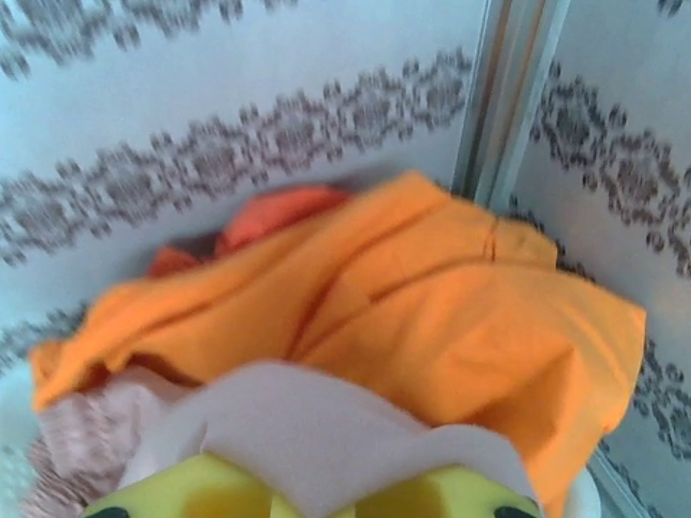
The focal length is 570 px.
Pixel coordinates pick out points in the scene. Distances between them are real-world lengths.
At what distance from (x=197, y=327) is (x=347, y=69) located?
0.628ft

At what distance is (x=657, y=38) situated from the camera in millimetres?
311

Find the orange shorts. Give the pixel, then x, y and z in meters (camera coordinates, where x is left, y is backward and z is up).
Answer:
[445,314], at (-0.058, -0.340, -0.032)

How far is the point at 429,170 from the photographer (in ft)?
1.592

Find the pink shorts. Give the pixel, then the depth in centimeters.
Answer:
[315, 435], 8.3 centimeters

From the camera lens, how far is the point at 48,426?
1.119 feet

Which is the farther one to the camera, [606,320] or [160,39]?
[606,320]

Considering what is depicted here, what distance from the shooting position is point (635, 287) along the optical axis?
15.67 inches

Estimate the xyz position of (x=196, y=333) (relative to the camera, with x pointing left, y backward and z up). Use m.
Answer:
(0.089, -0.335, -0.044)

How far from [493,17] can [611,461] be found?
1.200 feet

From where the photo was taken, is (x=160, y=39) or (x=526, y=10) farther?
(x=526, y=10)

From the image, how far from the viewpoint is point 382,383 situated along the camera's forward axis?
1.122 ft

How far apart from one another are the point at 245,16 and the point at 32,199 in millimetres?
174

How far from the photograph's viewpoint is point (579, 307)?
346mm

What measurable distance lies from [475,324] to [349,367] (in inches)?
3.15

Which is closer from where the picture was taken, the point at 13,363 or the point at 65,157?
the point at 65,157

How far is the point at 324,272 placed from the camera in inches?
14.09

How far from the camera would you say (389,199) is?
377 millimetres

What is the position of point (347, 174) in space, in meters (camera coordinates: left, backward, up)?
(-0.001, -0.446, 0.067)
